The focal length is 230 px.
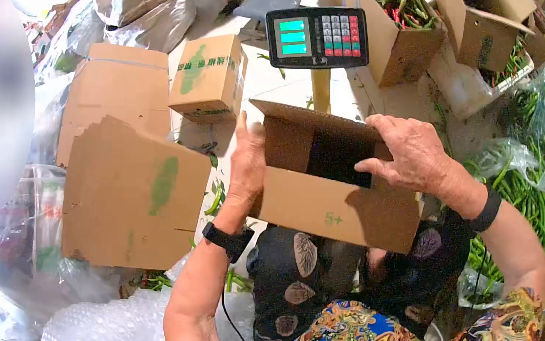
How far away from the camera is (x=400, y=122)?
249 millimetres

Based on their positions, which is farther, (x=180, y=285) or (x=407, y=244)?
(x=407, y=244)

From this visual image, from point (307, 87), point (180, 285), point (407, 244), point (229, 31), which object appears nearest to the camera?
point (180, 285)

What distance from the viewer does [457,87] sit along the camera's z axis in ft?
2.08

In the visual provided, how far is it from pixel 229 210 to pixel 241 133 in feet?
0.41

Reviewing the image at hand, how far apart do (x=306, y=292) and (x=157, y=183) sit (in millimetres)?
589

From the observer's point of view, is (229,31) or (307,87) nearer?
(307,87)

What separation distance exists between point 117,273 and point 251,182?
2.248ft

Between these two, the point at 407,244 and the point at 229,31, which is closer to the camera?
the point at 407,244

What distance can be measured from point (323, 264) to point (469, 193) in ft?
1.76

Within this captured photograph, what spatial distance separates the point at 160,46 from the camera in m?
0.93

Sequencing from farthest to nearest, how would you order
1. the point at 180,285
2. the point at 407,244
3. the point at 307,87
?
1. the point at 307,87
2. the point at 407,244
3. the point at 180,285

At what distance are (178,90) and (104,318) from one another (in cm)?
78.9

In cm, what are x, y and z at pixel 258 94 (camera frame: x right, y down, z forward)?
(-5.4, -30.8, 87.4)

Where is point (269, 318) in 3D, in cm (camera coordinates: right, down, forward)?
(-0.4, 25.9, 33.2)

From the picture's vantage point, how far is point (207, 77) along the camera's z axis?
27.36 inches

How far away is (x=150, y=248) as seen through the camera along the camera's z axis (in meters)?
0.67

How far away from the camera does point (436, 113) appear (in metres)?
0.67

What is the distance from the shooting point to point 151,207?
67.2cm

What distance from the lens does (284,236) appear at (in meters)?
0.33

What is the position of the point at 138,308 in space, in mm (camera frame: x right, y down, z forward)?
(-401, 413, 491)

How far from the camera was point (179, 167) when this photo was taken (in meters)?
0.73

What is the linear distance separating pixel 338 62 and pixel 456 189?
1.321 ft
